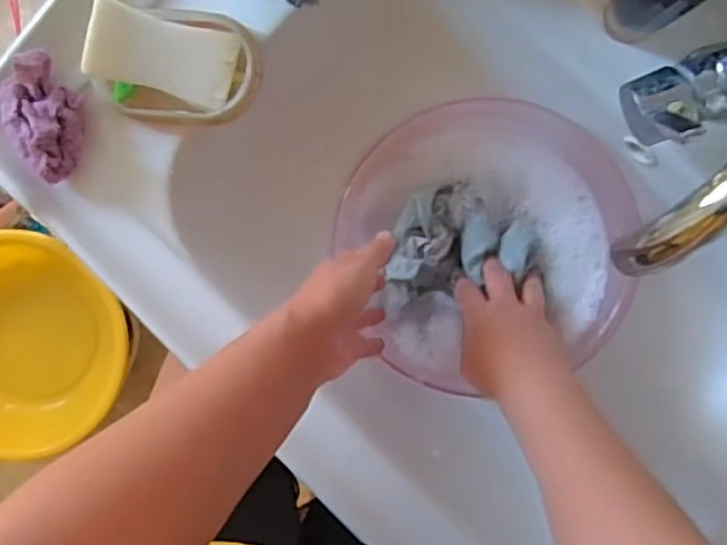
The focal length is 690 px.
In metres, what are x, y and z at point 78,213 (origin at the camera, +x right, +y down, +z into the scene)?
(-0.232, -0.049, 0.539)

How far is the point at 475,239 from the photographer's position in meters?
0.615

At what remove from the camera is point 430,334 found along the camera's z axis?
607 mm

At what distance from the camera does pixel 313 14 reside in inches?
22.49

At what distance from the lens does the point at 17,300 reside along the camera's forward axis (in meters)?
1.109

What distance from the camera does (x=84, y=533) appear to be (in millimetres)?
280

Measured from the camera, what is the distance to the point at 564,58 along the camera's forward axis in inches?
21.63

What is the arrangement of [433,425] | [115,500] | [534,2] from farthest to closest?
[433,425] → [534,2] → [115,500]

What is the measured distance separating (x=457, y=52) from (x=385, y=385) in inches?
11.22

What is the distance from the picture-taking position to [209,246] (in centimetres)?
63.8

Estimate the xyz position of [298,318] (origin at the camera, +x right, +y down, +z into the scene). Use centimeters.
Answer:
(-4.1, 2.7, 41.4)

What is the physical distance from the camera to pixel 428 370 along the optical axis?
586 mm

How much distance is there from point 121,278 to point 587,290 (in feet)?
1.263

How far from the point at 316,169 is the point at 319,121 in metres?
0.046

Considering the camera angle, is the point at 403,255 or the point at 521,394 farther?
the point at 403,255

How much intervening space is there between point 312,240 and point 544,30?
0.273 meters

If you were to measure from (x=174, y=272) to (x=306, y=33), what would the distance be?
22.9 cm

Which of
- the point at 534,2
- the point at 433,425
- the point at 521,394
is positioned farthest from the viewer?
the point at 433,425

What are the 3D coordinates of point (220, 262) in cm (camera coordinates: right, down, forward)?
(-13.9, -1.1, 64.9)

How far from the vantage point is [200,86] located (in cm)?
50.1

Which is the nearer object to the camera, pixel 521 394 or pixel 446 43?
pixel 521 394

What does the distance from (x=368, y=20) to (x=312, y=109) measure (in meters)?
0.091

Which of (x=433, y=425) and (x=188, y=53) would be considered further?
(x=433, y=425)
